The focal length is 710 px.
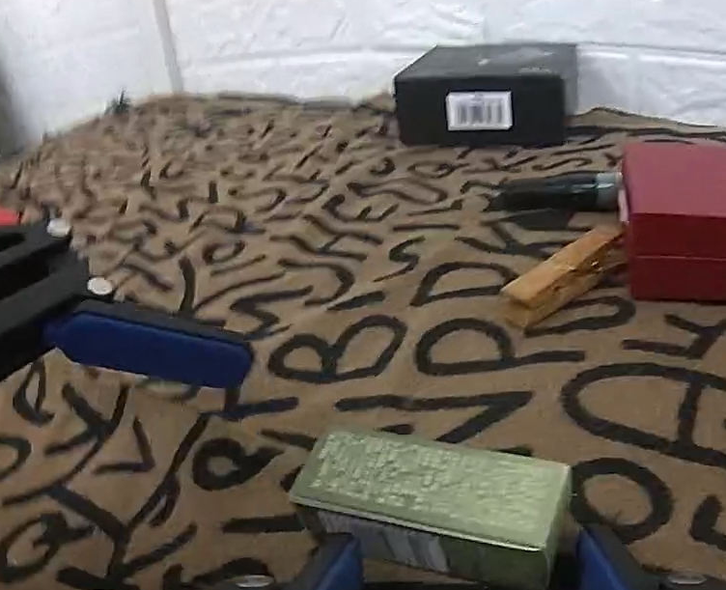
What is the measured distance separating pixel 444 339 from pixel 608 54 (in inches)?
11.33

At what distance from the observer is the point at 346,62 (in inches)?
20.92

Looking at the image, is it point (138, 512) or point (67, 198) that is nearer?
point (138, 512)

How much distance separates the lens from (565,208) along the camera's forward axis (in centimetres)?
29.0

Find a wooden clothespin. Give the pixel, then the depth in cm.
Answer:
(562,285), 22.8 cm

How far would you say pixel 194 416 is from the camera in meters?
0.216

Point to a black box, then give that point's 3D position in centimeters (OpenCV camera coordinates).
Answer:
(485, 97), at (6.3, -10.7, 37.6)

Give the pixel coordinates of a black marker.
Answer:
(557, 195)

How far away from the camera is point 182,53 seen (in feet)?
2.008

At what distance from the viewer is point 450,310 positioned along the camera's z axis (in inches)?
9.41

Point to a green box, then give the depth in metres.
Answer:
[436, 519], 0.124 metres

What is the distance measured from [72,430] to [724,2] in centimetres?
39.9

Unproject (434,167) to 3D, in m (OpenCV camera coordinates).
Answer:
(0.036, -0.066, 0.368)

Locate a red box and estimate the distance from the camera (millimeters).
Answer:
[721, 227], 203 millimeters

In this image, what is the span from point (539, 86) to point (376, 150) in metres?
0.097

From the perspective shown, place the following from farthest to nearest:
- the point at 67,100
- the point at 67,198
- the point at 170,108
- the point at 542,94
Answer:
the point at 67,100 → the point at 170,108 → the point at 67,198 → the point at 542,94

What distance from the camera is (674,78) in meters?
0.405

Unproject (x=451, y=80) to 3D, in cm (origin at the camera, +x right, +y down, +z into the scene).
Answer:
(4.5, -11.6, 37.8)

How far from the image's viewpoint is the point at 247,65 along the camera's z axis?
0.582 m

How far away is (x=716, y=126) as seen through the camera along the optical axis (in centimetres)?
40.2

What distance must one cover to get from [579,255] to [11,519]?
7.83 inches

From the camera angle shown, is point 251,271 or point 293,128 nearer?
point 251,271
